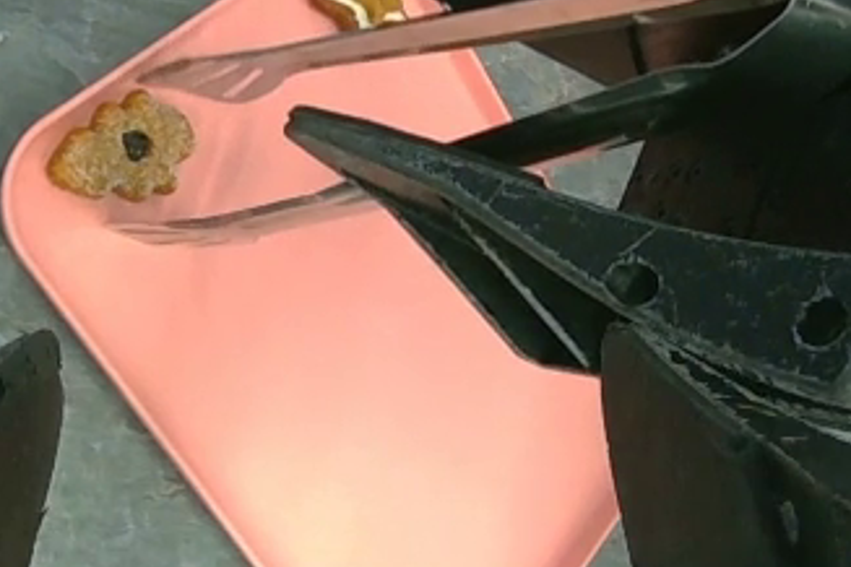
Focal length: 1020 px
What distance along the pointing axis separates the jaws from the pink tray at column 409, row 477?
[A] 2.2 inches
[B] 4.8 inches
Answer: [B] 4.8 inches
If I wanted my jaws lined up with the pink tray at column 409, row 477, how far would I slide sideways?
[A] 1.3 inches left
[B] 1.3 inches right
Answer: [B] 1.3 inches right
